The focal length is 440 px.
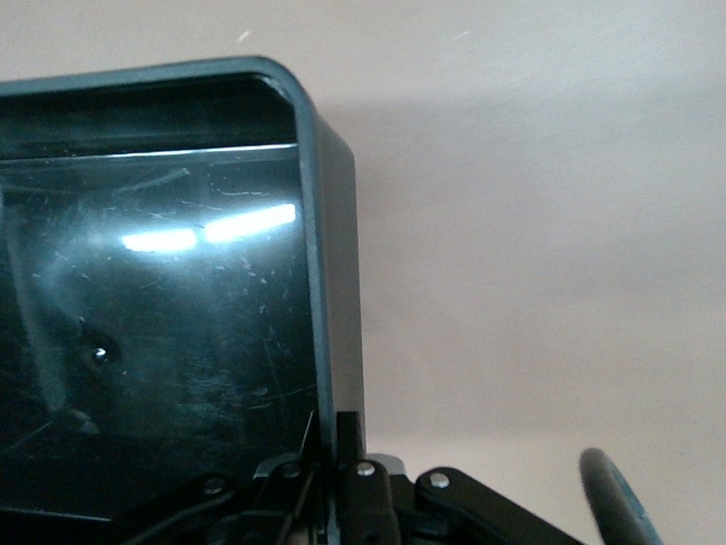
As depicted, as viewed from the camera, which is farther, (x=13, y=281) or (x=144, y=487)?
(x=144, y=487)

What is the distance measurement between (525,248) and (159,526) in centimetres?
28.0

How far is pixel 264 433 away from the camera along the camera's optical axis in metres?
0.245

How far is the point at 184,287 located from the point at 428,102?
0.623ft

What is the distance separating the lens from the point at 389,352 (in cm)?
34.3

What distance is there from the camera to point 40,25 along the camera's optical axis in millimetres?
284

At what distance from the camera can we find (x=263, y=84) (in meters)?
0.120

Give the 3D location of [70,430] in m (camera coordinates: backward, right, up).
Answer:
(-0.260, -0.176, -0.094)

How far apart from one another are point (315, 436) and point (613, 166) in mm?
269

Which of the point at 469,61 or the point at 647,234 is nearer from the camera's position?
the point at 469,61

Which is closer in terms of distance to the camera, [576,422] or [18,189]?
[18,189]

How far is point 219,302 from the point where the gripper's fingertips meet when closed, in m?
0.102

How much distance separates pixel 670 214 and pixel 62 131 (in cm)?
35.5

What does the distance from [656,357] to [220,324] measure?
12.55 inches

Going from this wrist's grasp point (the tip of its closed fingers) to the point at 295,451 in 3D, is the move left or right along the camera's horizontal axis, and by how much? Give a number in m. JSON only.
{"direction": "left", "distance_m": 0.029}

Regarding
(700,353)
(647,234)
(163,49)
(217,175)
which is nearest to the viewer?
(217,175)

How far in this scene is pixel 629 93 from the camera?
0.916 feet

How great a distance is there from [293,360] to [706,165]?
0.972ft

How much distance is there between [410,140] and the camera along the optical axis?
295 mm

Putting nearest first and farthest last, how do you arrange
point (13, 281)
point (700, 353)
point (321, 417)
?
point (321, 417), point (13, 281), point (700, 353)

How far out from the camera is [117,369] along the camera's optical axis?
247mm

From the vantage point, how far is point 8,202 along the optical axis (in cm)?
22.5

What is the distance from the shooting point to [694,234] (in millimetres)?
304

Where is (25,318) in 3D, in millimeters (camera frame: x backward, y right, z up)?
(-243, -191, -25)

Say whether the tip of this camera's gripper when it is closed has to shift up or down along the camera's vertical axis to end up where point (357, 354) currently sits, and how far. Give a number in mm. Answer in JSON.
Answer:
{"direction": "up", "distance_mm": 25}

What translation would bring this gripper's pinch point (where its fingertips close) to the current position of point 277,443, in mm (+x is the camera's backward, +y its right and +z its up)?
(-81, -39, -35)

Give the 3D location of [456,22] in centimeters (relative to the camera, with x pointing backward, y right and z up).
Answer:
(-27.2, 5.7, 15.7)
